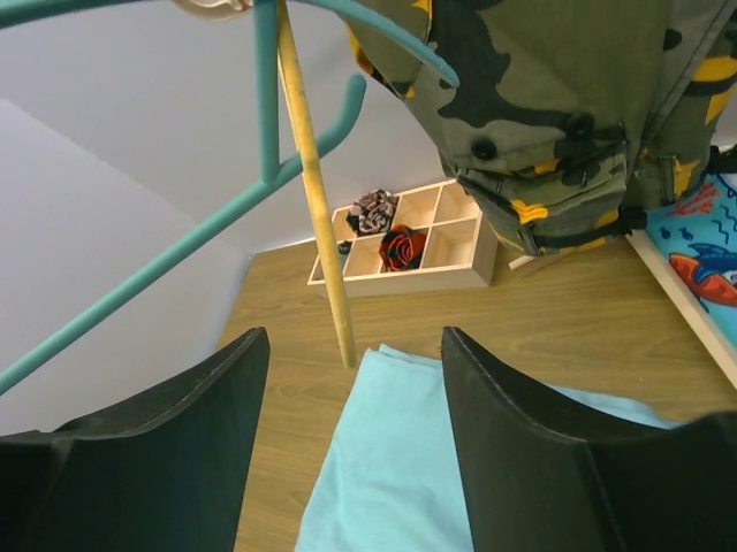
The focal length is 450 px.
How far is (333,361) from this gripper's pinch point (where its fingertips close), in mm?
571

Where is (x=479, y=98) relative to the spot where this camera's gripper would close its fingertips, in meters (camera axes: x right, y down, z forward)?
(0.083, -0.148, 0.172)

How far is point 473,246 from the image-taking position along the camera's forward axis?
0.582 m

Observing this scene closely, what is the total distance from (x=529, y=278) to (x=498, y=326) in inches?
2.85

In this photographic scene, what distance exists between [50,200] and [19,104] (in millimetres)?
173

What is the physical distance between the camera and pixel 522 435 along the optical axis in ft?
0.223

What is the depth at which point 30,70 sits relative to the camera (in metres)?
0.697

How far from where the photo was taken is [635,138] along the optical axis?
0.318 meters

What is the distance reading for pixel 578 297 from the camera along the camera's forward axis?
51.8 centimetres

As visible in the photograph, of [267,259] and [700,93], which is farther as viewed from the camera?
[267,259]

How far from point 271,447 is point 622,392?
1.639 feet

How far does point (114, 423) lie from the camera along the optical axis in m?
0.073

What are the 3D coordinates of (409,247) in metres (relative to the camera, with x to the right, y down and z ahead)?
(0.056, -0.045, 0.667)

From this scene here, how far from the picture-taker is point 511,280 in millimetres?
585

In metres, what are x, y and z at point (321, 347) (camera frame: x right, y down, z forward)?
(-0.081, 0.113, 0.739)

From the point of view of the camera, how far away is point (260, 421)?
2.425 feet

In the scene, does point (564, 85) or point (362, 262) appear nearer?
point (564, 85)

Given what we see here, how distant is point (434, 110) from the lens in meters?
0.340

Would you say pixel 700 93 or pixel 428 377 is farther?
pixel 428 377

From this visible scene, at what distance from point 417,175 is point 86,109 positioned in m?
0.562

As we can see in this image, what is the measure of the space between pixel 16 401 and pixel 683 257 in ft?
3.089

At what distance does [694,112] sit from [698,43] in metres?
0.050

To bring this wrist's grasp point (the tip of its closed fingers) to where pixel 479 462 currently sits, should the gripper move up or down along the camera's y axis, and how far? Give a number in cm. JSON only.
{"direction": "down", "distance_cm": 1.9}

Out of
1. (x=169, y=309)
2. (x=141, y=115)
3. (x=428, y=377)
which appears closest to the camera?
(x=428, y=377)

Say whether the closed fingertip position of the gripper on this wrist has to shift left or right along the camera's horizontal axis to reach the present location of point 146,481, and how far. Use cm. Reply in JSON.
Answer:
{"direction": "left", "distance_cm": 2.8}

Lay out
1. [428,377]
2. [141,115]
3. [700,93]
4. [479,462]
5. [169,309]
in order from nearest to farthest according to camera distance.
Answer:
[479,462]
[700,93]
[428,377]
[141,115]
[169,309]

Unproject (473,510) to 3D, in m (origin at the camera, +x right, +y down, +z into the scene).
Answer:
(0.023, 0.052, 0.101)
